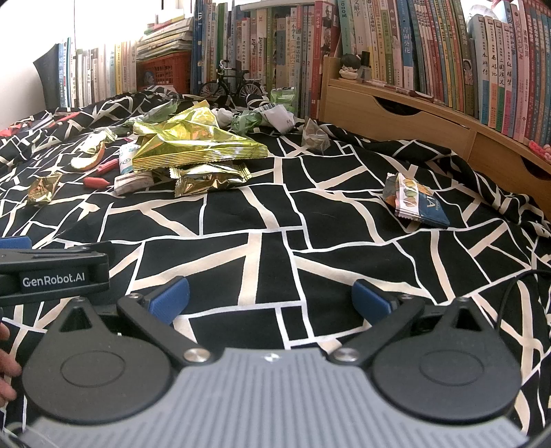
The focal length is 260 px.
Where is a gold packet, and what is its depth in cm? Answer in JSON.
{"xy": [203, 177], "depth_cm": 23.6}
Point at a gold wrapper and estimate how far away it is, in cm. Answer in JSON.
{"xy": [167, 145], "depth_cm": 21.8}
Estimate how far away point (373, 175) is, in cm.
28.4
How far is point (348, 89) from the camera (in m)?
0.36
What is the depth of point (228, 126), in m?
0.39
